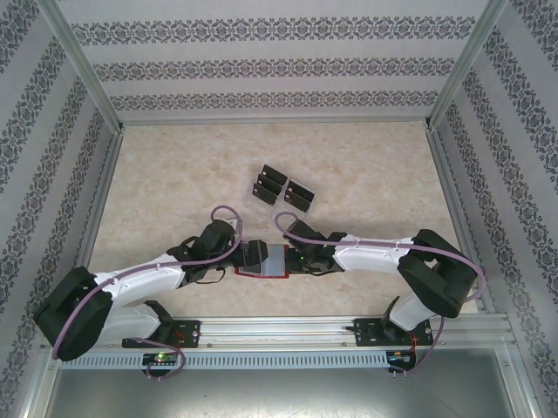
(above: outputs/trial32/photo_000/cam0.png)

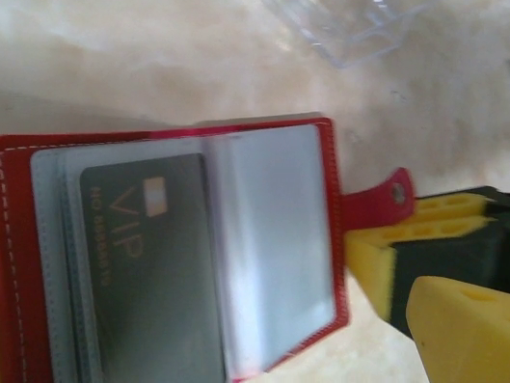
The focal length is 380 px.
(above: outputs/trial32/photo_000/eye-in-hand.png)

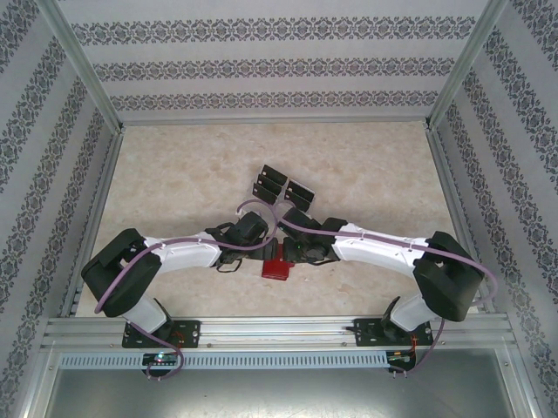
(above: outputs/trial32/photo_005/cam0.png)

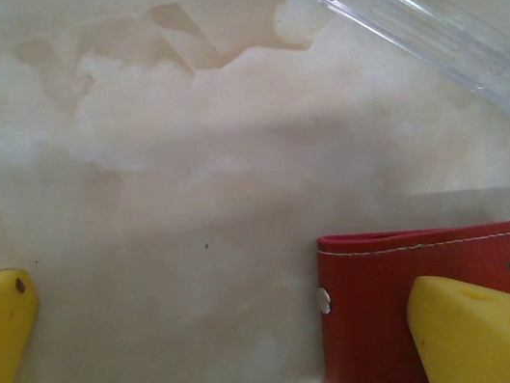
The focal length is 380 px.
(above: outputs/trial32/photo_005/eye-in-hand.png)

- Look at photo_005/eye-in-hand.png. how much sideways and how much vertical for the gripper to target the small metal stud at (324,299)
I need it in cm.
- 2.8 cm right, 0.7 cm down
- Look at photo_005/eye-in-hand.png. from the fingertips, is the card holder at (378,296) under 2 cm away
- No
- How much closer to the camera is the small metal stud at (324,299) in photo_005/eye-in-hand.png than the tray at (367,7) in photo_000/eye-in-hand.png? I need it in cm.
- 11.4 cm
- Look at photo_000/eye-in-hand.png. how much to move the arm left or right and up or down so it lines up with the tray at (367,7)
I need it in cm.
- 8.4 cm right, 5.3 cm up
